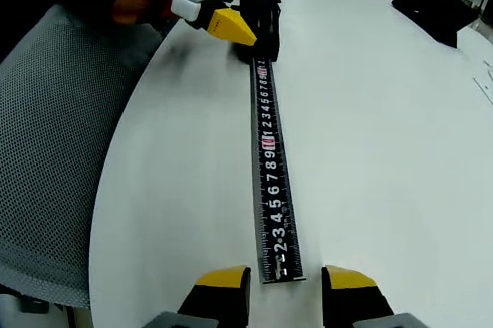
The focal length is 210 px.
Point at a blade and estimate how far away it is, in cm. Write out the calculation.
Location: (273, 174)
Edges: (252, 173), (286, 168)
Size in the image = √((286 - 252)² + (173 - 168)²) = 34 px
Physical size ≈ 2.6 cm
Distance from the camera = focal length · physical size / size in the image = 210 · 2.6 / 34 = 16.1 cm
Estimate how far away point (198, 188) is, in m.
0.161
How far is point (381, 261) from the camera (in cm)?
12.9
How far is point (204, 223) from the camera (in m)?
0.147
